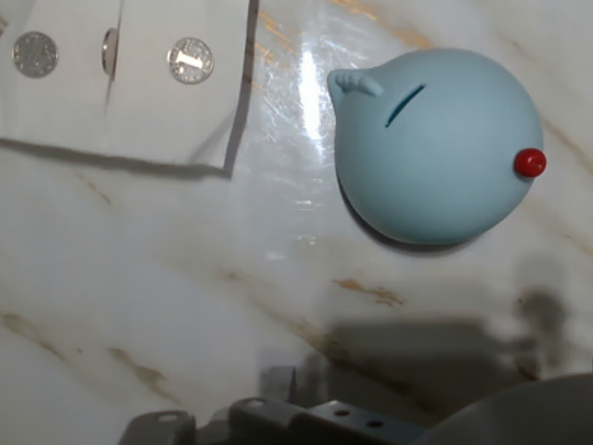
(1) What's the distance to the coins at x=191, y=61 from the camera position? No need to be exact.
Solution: I'd estimate 38 centimetres.
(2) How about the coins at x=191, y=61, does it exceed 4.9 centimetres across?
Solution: nope
